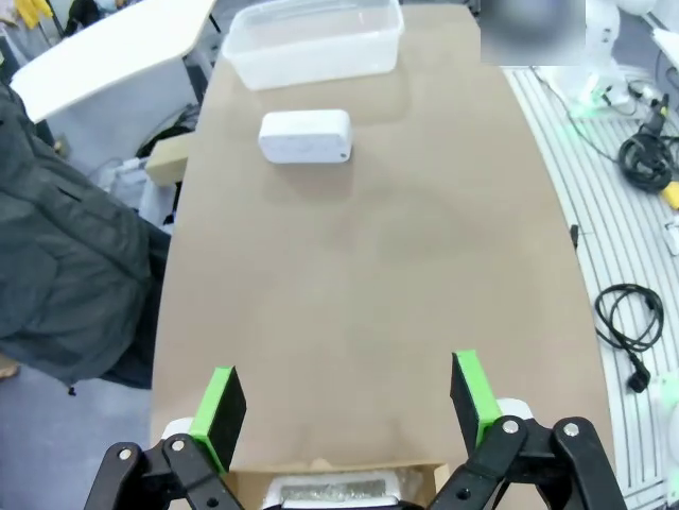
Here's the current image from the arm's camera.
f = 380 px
From the surface at (114, 72) to the surface at (538, 118) it is 111 cm.
From the viewpoint of this photo, the surface at (655, 159) is 63 cm away.
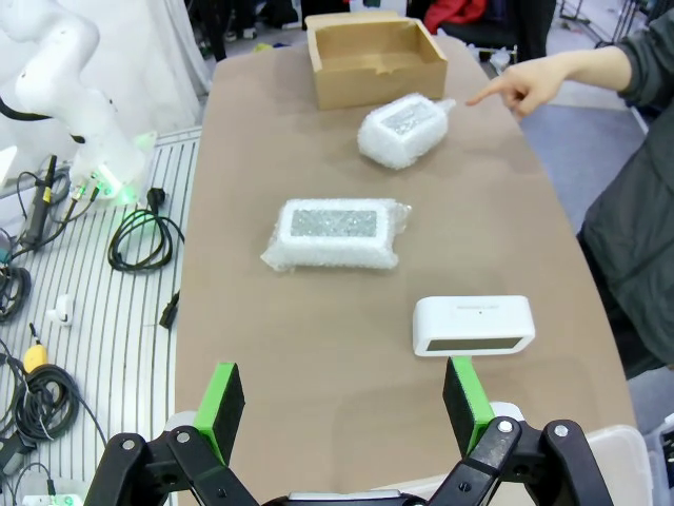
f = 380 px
From the surface at (221, 53) to the surface at (210, 209) it is 185 cm.
From the viewpoint of this photo, the surface at (370, 137) is 56 cm away.
